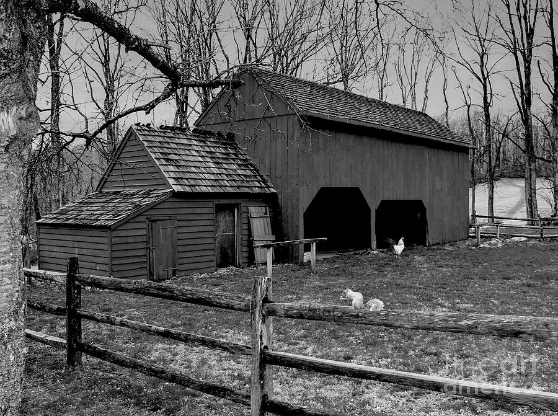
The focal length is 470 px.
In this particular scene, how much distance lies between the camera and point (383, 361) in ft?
20.7

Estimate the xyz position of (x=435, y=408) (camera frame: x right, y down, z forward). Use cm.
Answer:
(160, 205, 485)

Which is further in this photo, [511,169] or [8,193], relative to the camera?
[511,169]

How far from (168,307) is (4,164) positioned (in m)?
6.85

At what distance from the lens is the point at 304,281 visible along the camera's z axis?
12.8 meters

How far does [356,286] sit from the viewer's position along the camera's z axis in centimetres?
1198

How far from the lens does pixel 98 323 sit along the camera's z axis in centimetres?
838

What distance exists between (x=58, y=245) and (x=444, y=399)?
12.5 metres

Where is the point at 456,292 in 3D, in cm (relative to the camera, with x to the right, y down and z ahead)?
(417, 198, 1114)

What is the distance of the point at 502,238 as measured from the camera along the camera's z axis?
23.7 meters

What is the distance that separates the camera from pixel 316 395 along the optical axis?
5.18 m

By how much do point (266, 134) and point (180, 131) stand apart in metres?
3.04

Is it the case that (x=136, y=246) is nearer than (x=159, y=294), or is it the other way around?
(x=159, y=294)

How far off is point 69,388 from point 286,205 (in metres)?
11.9

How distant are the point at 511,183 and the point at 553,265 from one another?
3445cm

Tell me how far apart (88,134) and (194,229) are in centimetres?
930

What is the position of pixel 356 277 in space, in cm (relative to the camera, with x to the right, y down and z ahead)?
(217, 196, 1338)

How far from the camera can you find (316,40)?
229 inches

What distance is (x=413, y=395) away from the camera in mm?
5156

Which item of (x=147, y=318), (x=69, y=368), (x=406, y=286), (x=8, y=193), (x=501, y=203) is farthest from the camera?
(x=501, y=203)

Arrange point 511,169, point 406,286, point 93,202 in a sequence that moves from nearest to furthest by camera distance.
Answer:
1. point 406,286
2. point 93,202
3. point 511,169

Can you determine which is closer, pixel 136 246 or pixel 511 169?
pixel 136 246

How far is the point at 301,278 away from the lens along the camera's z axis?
1341 cm
